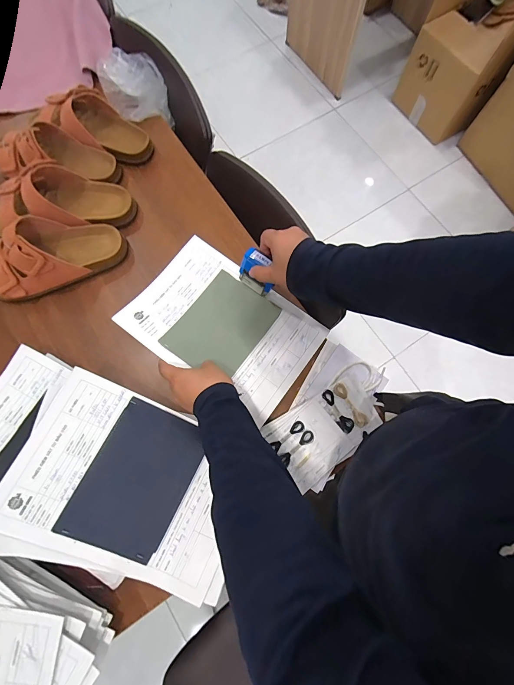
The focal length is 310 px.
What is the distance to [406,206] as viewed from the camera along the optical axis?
141.8 cm

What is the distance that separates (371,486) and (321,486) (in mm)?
165

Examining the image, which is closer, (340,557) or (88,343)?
(340,557)

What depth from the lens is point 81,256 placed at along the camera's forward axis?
53.0 cm

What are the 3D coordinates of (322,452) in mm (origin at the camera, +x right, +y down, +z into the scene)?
(98, 164, 458)

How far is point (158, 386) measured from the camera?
49.3cm

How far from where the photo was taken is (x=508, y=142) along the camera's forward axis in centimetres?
126.4

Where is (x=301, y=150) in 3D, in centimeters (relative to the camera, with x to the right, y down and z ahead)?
(21.3, -91.2, 146.1)

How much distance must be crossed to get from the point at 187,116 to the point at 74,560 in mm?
755

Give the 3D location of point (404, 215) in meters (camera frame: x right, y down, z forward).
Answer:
(0.674, -0.583, 1.408)

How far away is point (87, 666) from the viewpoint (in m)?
0.340

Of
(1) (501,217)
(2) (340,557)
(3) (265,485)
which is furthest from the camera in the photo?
(1) (501,217)

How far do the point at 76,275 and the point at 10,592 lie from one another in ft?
1.418

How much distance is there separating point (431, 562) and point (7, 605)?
45.7 centimetres

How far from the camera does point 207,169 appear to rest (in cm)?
58.4

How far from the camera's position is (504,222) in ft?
4.641

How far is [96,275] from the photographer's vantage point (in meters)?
0.535

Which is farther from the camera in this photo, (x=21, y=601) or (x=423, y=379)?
(x=423, y=379)

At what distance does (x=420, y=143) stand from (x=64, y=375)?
1771 millimetres

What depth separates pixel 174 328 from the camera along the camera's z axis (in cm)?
51.3

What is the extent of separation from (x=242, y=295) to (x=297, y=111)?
5.011ft

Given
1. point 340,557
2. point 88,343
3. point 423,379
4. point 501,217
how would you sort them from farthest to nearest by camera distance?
point 501,217
point 423,379
point 88,343
point 340,557
